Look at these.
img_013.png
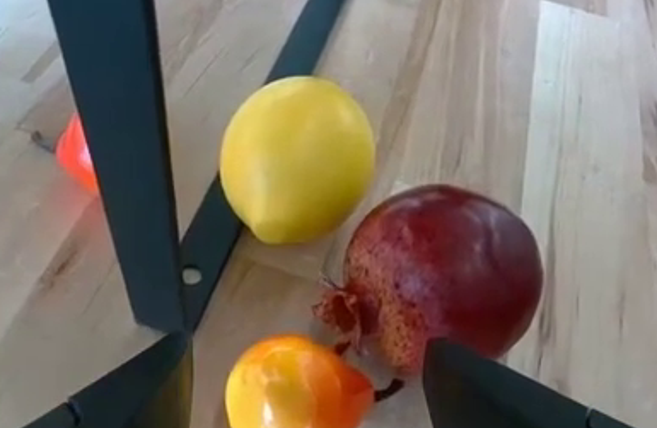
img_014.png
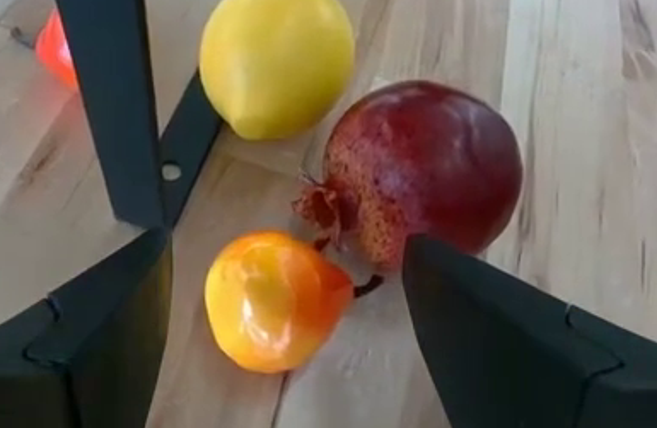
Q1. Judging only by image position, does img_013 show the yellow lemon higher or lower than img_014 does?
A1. lower

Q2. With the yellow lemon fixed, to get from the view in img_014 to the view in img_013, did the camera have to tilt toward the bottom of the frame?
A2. no

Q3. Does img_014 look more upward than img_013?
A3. no

